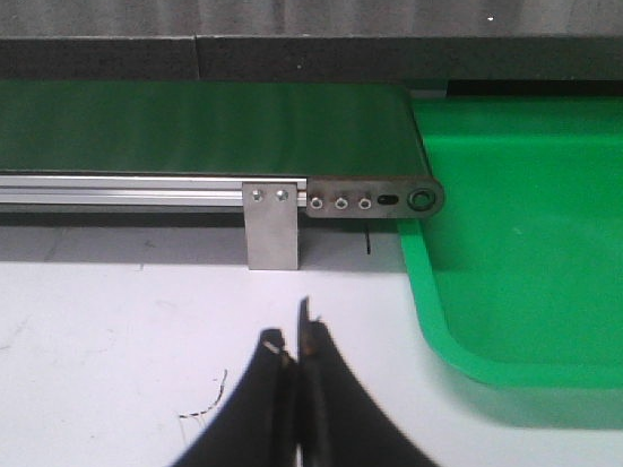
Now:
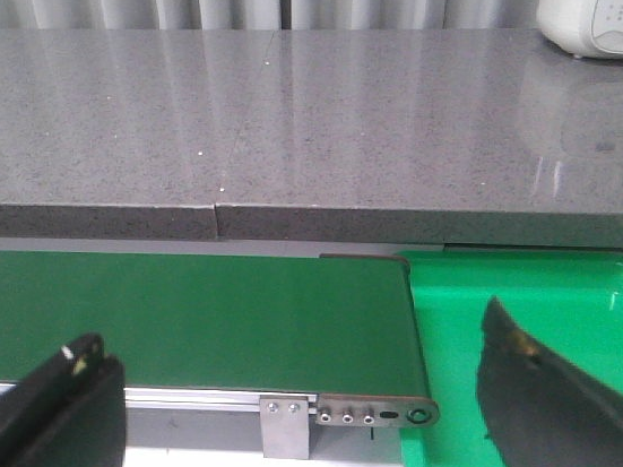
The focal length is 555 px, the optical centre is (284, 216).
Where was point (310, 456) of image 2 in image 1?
[300, 266]
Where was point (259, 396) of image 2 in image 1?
[242, 182]
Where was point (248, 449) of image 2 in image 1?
[231, 263]
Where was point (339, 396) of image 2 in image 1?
[332, 177]
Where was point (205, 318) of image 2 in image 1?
[182, 125]
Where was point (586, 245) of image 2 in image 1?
[602, 78]
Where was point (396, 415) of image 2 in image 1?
[396, 200]
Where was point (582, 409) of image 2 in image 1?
on the gripper
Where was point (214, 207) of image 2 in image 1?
[194, 38]
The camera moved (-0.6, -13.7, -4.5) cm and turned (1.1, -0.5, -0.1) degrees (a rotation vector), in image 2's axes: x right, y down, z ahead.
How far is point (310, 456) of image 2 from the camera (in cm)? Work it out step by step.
Same point in image 1: (300, 266)
Lens distortion: small
With the camera's turn undone = (300, 266) rotated by (-1.1, 0.5, 0.1) degrees = (305, 277)
Shift in y = 277 − 456 = -179 px
Pixels from centre = 277 − 216 = 61 px
Depth = (focal length × move down − pixels from centre × move ahead) / shift = (555 × (-13.7) − 61 × (-4.5)) / (-179) = (-7603.5 − (-274.5)) / (-179) = -7329 / (-179) = 40.9 cm
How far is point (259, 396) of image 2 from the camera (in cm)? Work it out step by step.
Same point in image 1: (242, 182)
Lens distortion: small
With the camera's turn undone = (242, 182) rotated by (-1.1, 0.5, 0.1) degrees = (247, 193)
Shift in y = 193 − 396 = -203 px
Pixels from centre = 193 − 216 = -23 px
Depth = (focal length × move down − pixels from centre × move ahead) / shift = (555 × (-13.7) − (-23) × (-4.5)) / (-203) = (-7603.5 − 103.5) / (-203) = -7707 / (-203) = 38.0 cm
